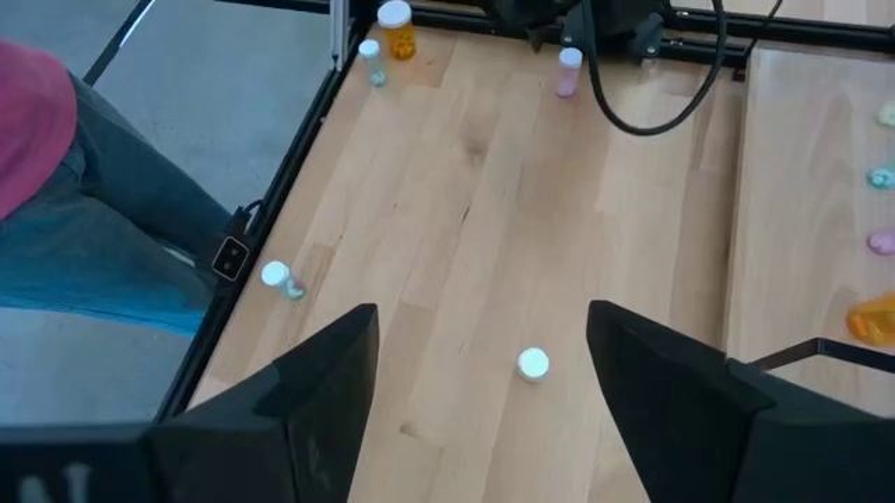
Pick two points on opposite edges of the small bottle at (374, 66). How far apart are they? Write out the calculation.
Physical span ≈ 6.2 cm
Opposite edges: (366, 41), (380, 85)
Apparent span = √((380 - 366)² + (85 - 41)²) = 46 px
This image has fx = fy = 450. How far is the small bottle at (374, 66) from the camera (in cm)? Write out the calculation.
Depth = focal length × physical span / apparent span = 450 × 6.2 / 46 = 60.7 cm
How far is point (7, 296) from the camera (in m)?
0.62
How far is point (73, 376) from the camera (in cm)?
140.3
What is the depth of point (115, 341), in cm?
143.4
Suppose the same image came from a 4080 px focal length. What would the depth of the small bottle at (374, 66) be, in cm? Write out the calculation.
Depth = focal length × physical span / apparent span = 4080 × 6.2 / 46 = 549.9 cm
